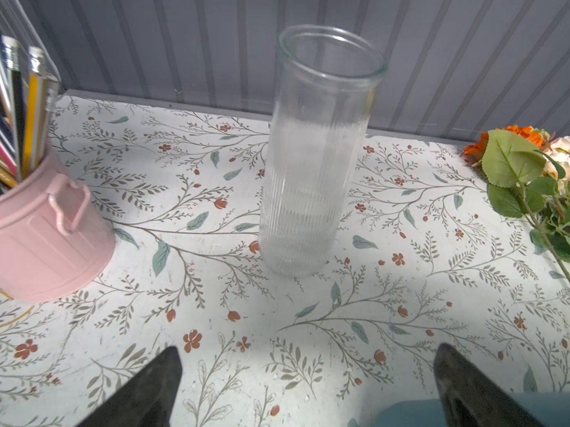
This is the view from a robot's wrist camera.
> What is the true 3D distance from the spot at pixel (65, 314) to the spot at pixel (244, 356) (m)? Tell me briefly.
Around 0.163m, point to point.
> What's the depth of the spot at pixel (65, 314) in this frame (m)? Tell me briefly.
Depth: 0.244m.
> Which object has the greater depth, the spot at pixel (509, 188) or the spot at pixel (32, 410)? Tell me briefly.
Probably the spot at pixel (509, 188).
